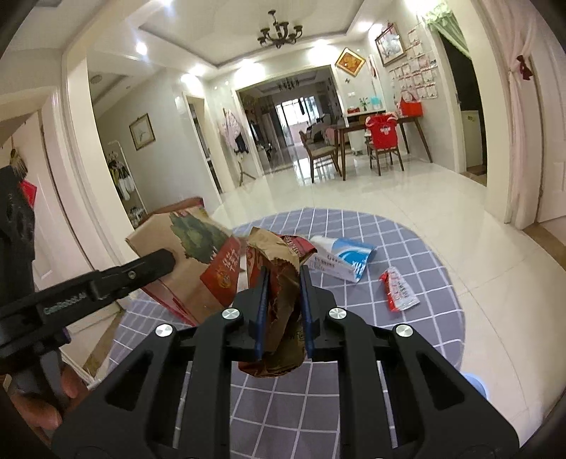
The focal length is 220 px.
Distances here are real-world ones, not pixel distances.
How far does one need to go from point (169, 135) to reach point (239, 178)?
1.948m

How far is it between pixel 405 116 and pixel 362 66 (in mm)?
1901

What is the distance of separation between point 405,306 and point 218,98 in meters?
4.806

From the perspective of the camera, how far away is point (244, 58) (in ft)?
10.898

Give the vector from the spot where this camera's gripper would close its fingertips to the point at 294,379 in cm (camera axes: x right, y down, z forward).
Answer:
(0.9, 11.7, 3.6)

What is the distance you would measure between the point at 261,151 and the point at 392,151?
3.061 meters

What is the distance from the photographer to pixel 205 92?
3673 millimetres

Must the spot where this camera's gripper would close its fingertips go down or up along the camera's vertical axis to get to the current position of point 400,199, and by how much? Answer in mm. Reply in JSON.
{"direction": "up", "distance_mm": 214}

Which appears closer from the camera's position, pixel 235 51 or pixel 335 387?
pixel 335 387

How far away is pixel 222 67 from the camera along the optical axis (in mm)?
3400

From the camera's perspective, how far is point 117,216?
1.471 meters

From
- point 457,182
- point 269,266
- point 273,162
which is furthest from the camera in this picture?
point 273,162

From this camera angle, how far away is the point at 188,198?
128.46 inches

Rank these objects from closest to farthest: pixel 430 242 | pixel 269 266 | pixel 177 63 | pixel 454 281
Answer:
pixel 269 266, pixel 454 281, pixel 430 242, pixel 177 63

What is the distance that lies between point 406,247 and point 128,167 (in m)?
3.999

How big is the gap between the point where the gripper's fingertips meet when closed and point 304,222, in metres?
0.345

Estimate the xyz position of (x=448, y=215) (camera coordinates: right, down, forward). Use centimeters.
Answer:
(132.8, -2.0, 140.7)

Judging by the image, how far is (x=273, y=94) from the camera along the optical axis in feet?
15.194

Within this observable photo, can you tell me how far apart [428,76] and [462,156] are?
3.591 ft

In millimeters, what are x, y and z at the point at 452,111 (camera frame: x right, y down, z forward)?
(1941, -1228, 1717)

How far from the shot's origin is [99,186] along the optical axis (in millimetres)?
1297

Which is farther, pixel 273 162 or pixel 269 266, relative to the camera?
pixel 273 162

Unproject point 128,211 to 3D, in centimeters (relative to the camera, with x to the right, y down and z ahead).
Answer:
(-272.5, -11.6, 311.1)

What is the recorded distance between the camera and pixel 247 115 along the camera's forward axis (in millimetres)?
4526

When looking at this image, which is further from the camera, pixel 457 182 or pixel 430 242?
pixel 457 182

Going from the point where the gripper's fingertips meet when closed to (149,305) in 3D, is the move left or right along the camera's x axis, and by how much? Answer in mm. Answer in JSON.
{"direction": "left", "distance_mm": 255}

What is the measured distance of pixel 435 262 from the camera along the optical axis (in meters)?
0.241
